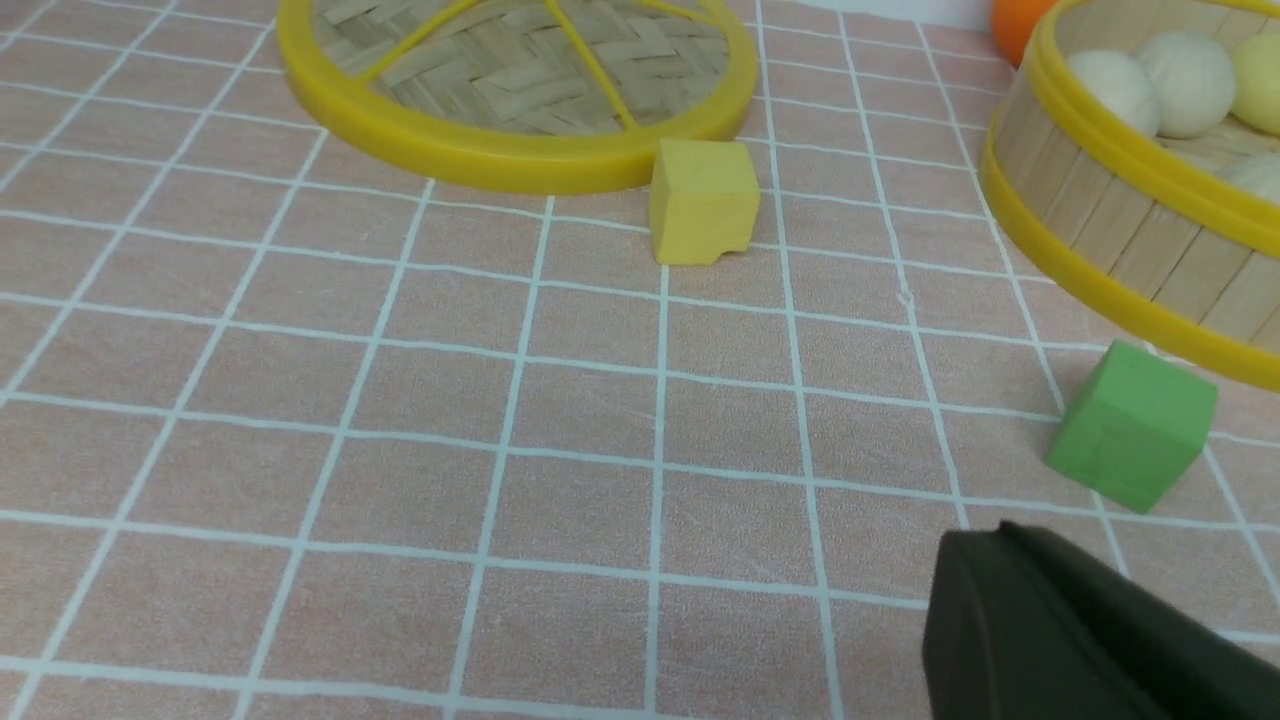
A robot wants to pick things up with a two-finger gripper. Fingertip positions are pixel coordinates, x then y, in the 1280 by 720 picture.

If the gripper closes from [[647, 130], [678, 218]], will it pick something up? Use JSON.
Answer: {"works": false, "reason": "finger_hits_object"}

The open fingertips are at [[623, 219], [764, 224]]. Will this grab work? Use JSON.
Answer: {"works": true}

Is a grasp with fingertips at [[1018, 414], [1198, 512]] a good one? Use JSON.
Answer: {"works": true}

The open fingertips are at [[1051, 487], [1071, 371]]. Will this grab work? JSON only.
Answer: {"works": true}

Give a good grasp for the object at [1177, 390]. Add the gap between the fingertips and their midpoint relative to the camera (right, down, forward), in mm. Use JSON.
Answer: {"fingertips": [[1026, 406], [1196, 491]], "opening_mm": 57, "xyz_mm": [156, 26, 303]}

